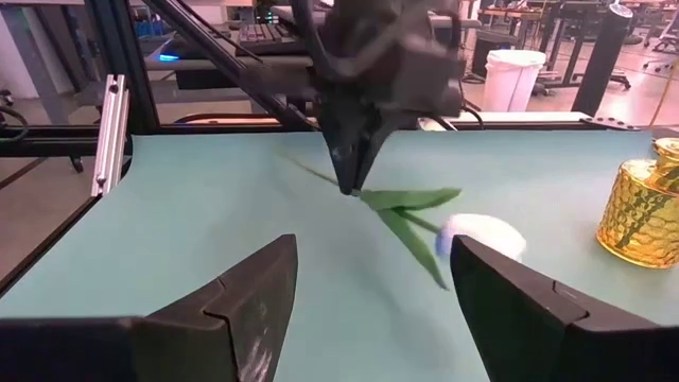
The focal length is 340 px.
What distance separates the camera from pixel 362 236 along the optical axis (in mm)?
326

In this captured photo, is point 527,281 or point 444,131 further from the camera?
point 444,131

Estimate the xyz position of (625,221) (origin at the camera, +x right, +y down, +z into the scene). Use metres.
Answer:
(0.252, 0.026, 0.305)

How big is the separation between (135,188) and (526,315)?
41.8cm

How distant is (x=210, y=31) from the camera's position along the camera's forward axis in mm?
432

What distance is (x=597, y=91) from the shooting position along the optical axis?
7.007ft

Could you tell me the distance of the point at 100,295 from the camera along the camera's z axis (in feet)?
0.83

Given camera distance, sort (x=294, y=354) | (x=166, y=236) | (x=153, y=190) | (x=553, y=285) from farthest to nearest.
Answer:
1. (x=153, y=190)
2. (x=166, y=236)
3. (x=294, y=354)
4. (x=553, y=285)

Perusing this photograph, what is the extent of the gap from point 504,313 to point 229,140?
0.45 metres

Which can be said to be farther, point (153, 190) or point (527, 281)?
point (153, 190)

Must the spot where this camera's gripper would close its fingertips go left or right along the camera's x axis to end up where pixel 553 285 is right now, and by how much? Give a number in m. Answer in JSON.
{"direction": "right", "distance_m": 0.034}

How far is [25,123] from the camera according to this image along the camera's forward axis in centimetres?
49.9

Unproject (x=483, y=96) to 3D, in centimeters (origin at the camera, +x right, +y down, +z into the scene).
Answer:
(129.7, -89.9, 319.0)

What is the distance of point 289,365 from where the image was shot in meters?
0.21

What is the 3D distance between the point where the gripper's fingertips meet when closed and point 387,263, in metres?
0.19

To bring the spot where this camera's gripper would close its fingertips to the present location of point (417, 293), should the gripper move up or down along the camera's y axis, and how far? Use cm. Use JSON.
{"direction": "down", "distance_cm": 6.0}

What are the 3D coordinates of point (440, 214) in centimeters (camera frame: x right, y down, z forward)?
(10.1, 2.3, 35.8)

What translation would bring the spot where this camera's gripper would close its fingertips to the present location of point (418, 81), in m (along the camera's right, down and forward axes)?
(0.038, -0.091, 0.114)

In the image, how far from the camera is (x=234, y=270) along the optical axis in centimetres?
7.8

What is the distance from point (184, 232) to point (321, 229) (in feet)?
0.42

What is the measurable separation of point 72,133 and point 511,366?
612 millimetres

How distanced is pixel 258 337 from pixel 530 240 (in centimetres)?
32.1

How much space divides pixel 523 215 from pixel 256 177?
300 millimetres

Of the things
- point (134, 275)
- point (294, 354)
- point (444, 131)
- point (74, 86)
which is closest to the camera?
point (294, 354)

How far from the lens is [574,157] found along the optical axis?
1.553 ft

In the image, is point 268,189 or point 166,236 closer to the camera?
point 166,236

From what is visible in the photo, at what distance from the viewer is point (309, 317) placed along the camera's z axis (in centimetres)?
24.5
